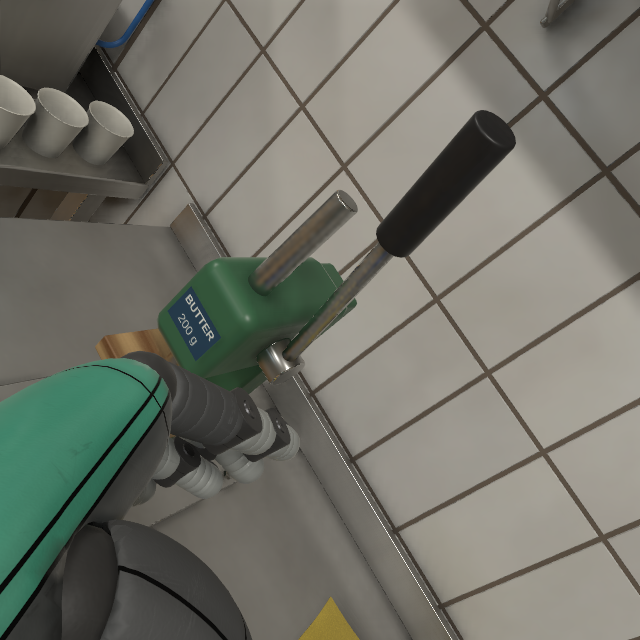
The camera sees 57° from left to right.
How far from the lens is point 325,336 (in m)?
0.872

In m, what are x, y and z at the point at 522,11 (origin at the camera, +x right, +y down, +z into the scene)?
(0.238, -0.362, 0.686)

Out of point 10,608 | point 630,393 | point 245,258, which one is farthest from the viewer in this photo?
point 630,393

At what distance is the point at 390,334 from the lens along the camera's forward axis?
81.6 cm

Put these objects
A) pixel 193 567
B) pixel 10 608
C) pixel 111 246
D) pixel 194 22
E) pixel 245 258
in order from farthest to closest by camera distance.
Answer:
pixel 194 22 > pixel 111 246 > pixel 245 258 > pixel 193 567 > pixel 10 608

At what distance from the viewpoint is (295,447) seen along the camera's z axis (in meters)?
0.215

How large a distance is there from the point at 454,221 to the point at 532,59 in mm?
205

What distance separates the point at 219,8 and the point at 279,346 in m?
0.675

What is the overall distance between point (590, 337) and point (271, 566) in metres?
0.474

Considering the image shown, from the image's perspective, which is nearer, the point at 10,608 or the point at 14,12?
the point at 10,608

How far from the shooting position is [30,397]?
11.0 centimetres

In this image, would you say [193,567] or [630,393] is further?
[630,393]

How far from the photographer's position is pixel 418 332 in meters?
0.793

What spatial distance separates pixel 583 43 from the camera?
2.152ft

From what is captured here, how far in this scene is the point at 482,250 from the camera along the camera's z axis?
73.7 cm

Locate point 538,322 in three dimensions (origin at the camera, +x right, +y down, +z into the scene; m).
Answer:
(0.265, 0.003, 0.709)

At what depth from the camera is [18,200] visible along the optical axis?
1248mm

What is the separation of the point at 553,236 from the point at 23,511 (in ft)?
2.290

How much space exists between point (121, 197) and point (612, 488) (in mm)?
865

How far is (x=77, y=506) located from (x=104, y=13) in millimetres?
981

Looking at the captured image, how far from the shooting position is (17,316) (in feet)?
2.233

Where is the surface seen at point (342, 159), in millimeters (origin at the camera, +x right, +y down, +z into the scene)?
(32, -228, 829)

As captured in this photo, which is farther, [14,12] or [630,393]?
[14,12]
